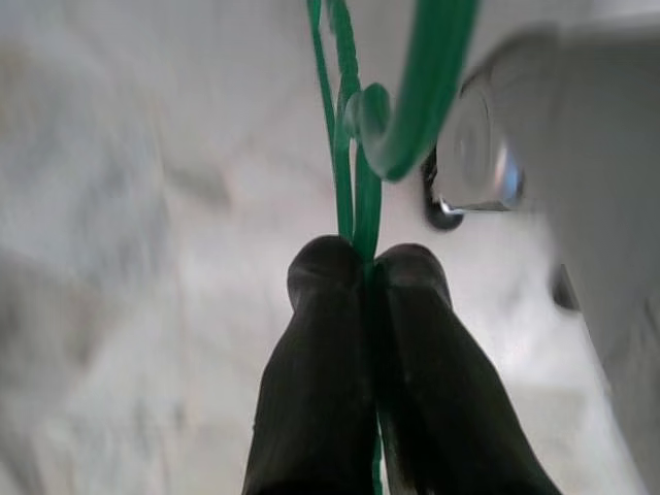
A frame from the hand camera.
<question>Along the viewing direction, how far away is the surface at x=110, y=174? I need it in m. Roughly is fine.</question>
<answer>0.65</answer>
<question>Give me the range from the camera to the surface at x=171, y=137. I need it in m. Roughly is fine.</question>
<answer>0.63</answer>
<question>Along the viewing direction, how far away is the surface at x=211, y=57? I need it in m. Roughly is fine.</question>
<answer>0.59</answer>
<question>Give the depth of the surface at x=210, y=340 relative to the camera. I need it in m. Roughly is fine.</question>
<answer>0.70</answer>
